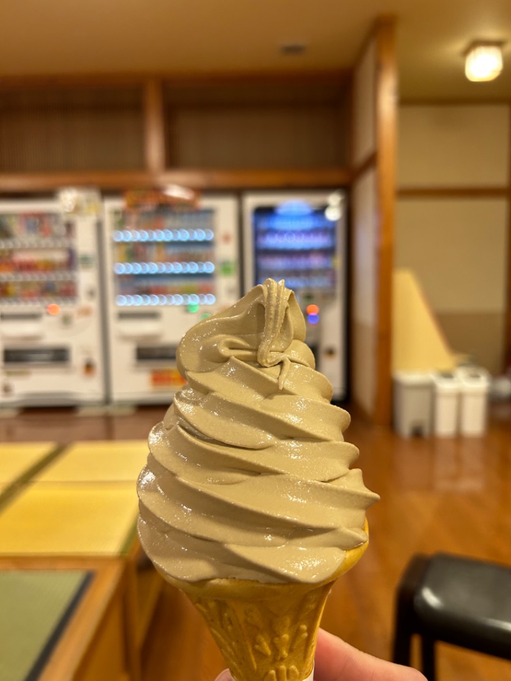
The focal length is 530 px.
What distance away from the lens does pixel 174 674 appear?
1989mm

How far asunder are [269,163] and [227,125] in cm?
72

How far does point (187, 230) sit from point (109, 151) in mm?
1676

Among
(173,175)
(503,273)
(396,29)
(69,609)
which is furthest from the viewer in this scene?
(503,273)

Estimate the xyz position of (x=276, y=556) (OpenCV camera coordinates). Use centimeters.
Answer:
(3, 34, 82)

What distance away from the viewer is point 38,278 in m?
6.00

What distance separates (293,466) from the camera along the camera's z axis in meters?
0.90

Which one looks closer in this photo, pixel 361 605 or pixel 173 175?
pixel 361 605

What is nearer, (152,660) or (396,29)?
(152,660)

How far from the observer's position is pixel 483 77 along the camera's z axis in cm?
524

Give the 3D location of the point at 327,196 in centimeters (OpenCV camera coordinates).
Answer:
(81, -161, 586)

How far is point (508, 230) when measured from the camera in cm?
707

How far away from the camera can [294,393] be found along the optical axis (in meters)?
0.97

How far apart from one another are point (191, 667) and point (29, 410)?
471cm

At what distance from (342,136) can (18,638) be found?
21.2 ft

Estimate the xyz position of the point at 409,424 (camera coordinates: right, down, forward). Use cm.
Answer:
(141, 77, 484)

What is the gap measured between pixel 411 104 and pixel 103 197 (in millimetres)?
4135

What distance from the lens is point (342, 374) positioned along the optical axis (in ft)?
20.1

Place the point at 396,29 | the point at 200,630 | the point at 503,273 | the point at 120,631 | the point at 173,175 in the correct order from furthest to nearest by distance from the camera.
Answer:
the point at 503,273 → the point at 173,175 → the point at 396,29 → the point at 200,630 → the point at 120,631

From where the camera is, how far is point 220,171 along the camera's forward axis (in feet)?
19.6

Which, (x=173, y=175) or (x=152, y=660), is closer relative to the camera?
(x=152, y=660)

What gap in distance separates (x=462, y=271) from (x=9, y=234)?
5.73m

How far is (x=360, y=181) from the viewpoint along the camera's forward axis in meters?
5.67
